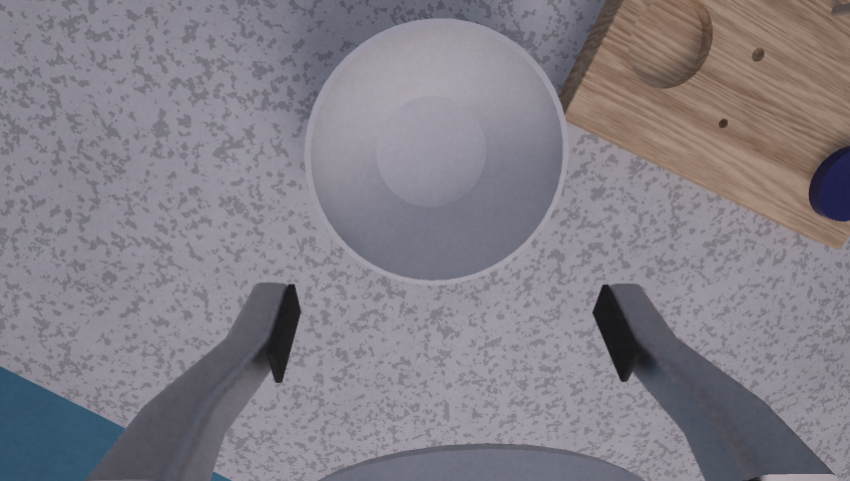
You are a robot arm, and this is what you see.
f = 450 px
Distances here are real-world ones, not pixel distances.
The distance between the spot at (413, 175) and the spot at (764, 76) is 18.2 centimetres.
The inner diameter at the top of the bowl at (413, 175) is 11.6 centimetres.
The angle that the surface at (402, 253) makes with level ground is 52°.
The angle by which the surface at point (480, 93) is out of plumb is 48°.
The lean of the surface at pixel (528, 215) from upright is 32°.
